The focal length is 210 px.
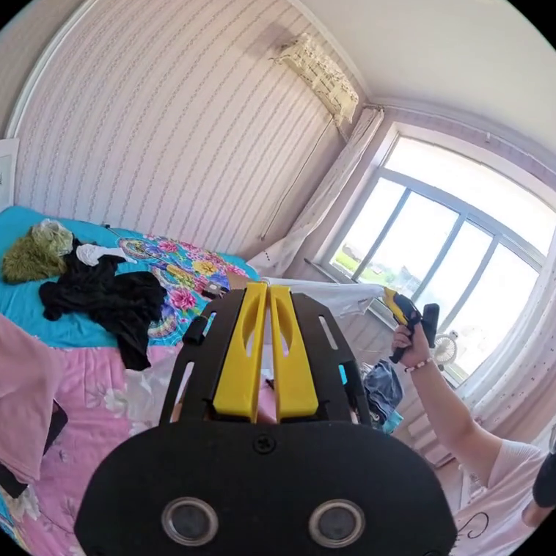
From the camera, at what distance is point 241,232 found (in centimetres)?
186.2

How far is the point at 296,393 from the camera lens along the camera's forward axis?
0.208 feet

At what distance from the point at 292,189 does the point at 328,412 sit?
2051 mm

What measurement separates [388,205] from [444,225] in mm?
572

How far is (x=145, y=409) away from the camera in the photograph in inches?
17.05

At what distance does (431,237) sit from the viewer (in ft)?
4.792

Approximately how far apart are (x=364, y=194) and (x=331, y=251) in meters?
0.679

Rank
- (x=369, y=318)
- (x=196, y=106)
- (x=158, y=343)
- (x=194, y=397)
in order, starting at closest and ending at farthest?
(x=194, y=397) < (x=158, y=343) < (x=196, y=106) < (x=369, y=318)

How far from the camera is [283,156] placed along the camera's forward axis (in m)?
1.644

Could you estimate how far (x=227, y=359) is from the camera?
7.4cm

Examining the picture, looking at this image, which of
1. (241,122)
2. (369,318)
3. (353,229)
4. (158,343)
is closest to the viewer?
(158,343)

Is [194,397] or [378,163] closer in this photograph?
[194,397]

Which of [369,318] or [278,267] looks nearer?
[369,318]

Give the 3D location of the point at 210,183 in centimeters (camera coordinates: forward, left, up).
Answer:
(144.9, 51.4, 73.4)

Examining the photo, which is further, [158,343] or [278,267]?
[278,267]

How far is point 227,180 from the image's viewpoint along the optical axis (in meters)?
1.510

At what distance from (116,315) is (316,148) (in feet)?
6.720

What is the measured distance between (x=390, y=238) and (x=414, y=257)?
0.289m

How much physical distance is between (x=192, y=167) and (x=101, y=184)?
2.163 ft

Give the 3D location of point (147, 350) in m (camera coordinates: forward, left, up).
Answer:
(0.605, 0.455, -0.249)

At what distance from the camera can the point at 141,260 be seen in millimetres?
1013

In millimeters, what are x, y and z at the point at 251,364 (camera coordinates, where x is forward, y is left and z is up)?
(72, 10, -32)

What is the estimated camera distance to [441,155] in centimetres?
144.0
